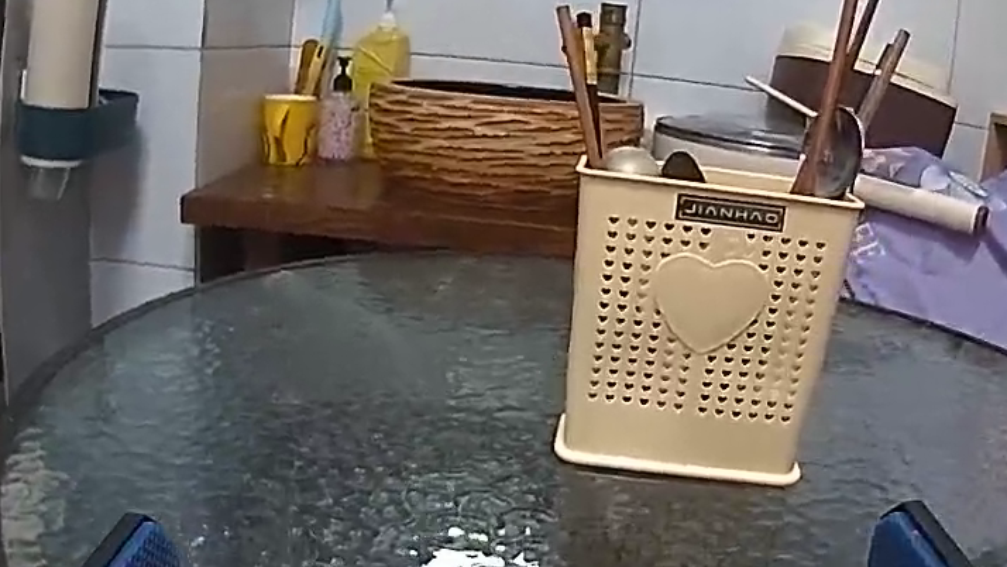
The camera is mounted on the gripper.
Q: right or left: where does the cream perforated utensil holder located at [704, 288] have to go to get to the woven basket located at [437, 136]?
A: left
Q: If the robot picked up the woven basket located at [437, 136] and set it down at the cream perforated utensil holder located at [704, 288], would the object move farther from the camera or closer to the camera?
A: closer
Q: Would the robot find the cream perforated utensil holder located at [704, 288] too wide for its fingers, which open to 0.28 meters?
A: no
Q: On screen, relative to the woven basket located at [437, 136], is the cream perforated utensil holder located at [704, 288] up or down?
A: down
